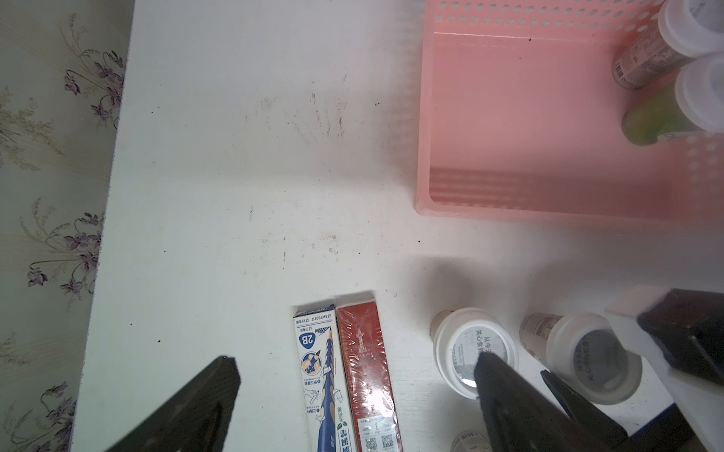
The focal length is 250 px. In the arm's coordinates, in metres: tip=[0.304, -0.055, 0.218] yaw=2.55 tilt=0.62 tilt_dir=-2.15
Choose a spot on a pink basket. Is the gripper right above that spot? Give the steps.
Pink basket: pixel (526, 151)
Going straight down, the gripper lands at: (360, 296)
Error right in the image ≈ 0.209 m
Error up in the image ≈ 0.164 m
Image right, in the arm's axes = (cos(yaw), sin(yaw)) = (cos(2.55), sin(2.55)) = (-0.830, 0.558)
Image up, in the arm's axes = (-sin(yaw), cos(yaw)) = (-0.558, -0.830)
Move = error right · image right + error up · image up = 0.209 · (-0.830, 0.558) + 0.164 · (-0.558, -0.830) = (-0.265, -0.019) m
Goal = tip + move = (0.304, -0.055) + (-0.265, -0.019) = (0.039, -0.074) m
Distance to move = √((-0.265)² + (-0.019)²) = 0.266 m
Lined up (within 0.02 m)? 0.266 ≥ 0.02, so no
